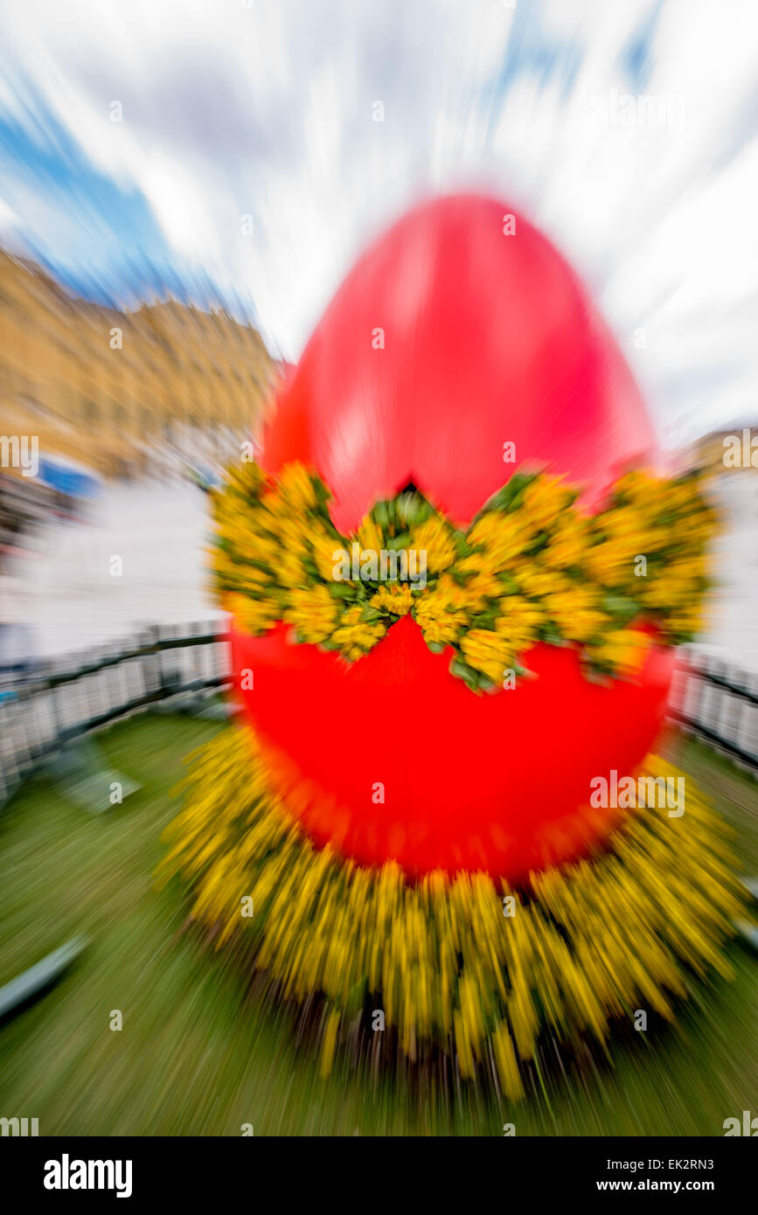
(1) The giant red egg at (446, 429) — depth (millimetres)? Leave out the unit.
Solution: 2245
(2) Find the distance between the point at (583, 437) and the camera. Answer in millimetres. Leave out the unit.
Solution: 2328
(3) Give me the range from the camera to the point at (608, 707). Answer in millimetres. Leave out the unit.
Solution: 2349
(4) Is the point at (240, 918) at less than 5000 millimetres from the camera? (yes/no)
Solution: Yes
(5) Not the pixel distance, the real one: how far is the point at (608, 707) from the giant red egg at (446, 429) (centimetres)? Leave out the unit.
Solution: 113.5
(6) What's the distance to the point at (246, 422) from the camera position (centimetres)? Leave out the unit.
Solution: 269.5
